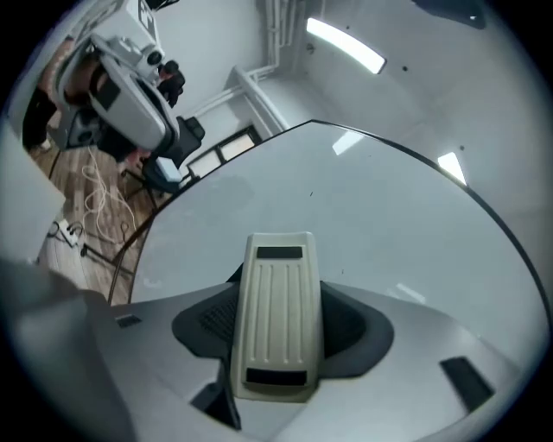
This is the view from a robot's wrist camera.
Which has more distance from the camera: the point at (359, 262) or the cream ribbed eraser at (278, 314)? -> the point at (359, 262)
Between the point at (181, 142) and the point at (203, 156), which is further from where the shot was taken? -> the point at (203, 156)
For this image, determine the depth of the point at (238, 283). -> 6.7 cm
Of the point at (344, 245) and the point at (243, 111), which sits deeper in the scene? -> the point at (243, 111)
Based on this photo, what's the distance between the cream ribbed eraser at (278, 314) and the point at (203, 156)? -> 306.8 cm
Can you tell how far the point at (382, 161) is from the camera? -> 18.2 cm
